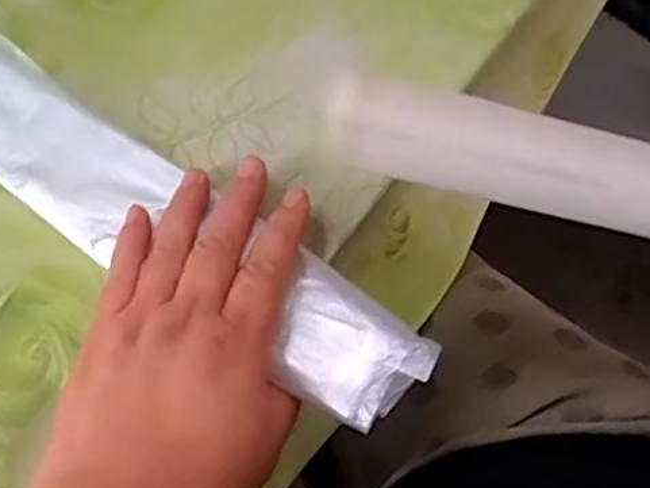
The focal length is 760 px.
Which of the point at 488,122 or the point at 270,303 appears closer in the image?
the point at 488,122

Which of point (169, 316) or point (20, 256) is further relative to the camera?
point (20, 256)

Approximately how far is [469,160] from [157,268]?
0.15 metres

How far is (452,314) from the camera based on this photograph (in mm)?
482

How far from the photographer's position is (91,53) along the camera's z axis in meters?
0.41

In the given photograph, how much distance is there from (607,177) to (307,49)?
0.594ft

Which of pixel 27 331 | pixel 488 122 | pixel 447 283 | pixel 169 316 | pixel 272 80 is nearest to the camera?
pixel 488 122

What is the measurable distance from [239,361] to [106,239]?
0.10 metres

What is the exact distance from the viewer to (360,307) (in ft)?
1.18

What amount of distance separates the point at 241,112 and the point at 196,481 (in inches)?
7.62

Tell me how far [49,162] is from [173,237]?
82mm

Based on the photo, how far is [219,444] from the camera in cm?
31.0

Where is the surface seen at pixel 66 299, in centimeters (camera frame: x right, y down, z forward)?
(-12.6, 2.7, 37.2)

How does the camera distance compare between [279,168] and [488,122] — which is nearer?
[488,122]

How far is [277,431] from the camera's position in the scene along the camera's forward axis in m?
0.34

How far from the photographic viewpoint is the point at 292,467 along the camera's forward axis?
1.417 feet

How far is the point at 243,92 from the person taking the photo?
0.41 metres

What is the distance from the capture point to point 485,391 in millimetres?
453

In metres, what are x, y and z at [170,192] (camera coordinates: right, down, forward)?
(-0.078, -0.026, 0.385)

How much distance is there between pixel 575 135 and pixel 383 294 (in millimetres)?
193

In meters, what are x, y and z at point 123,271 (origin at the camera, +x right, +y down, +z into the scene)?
(-0.093, 0.012, 0.354)

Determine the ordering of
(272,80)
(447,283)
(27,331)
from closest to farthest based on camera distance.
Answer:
(27,331) < (272,80) < (447,283)

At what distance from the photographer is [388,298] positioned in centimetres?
47.6
